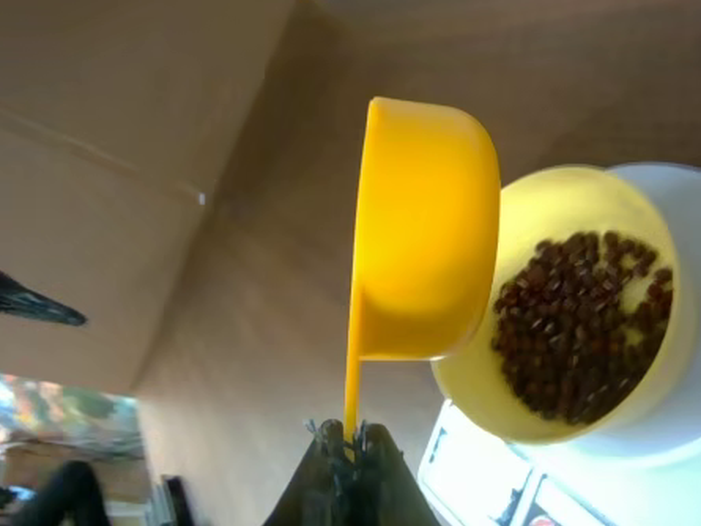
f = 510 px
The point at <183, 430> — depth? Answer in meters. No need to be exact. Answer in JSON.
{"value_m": 0.70}
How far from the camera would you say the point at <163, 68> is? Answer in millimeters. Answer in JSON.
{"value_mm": 871}
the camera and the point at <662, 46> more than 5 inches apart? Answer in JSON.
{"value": true}
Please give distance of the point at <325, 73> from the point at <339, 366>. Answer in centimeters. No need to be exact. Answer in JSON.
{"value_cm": 44}
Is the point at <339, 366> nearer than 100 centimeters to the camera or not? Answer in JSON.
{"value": true}
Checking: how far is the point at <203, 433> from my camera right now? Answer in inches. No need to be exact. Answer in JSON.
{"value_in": 25}
